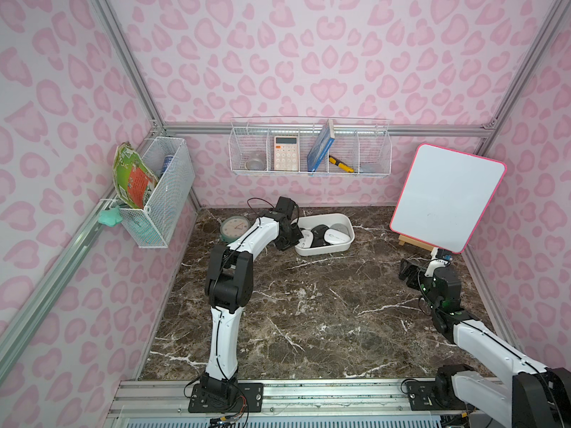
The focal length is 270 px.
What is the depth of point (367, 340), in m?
0.85
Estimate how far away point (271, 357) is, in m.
0.82
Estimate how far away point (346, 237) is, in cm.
106.1
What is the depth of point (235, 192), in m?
1.22
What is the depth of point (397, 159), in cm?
108.8
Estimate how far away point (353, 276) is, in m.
1.00
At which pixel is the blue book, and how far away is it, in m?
(321, 146), 0.907 m
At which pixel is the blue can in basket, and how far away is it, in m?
(167, 158), 0.895 m
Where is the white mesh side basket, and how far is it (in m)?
(154, 225), 0.744 m
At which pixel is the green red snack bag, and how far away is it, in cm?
(134, 181), 76.4 cm
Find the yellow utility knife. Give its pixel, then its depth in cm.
(340, 164), 99.1 cm
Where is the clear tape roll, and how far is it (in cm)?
(253, 164), 99.6 cm
